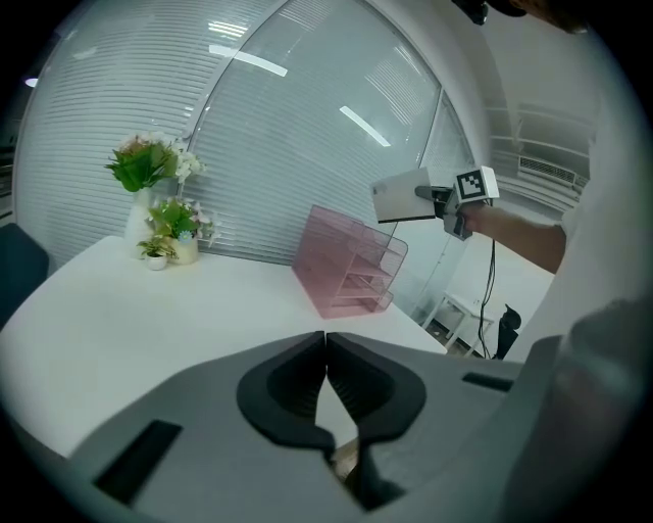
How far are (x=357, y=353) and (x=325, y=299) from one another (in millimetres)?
347

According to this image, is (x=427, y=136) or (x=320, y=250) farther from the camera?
(x=427, y=136)

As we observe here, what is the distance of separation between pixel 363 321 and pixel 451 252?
1.973 metres

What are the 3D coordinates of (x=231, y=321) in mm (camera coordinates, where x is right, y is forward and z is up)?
(-204, 285, -132)

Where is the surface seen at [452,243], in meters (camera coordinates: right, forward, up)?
(1.566, 1.607, 0.197)

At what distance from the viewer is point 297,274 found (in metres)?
0.583

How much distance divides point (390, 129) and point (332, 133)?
1.188 ft

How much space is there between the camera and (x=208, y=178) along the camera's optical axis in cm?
40.0

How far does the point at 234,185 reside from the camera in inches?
17.78

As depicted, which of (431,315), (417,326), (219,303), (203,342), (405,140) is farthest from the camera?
(431,315)

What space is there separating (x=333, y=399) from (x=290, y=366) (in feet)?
0.812

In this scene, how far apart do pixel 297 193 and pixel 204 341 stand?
550mm

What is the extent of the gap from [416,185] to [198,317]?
0.616m

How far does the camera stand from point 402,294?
52.85 inches

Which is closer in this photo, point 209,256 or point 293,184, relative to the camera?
point 209,256

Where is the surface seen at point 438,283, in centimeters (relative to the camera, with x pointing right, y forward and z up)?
(153.7, 184.7, -33.3)

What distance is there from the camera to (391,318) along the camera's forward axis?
560mm

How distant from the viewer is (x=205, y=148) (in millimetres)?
354

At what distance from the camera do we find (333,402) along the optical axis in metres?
0.210

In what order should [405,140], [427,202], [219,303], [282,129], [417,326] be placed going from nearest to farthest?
[219,303] < [427,202] < [282,129] < [417,326] < [405,140]

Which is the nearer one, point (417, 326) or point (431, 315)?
point (417, 326)

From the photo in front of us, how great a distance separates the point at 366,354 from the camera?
0.235 feet

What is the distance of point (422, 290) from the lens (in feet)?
5.271
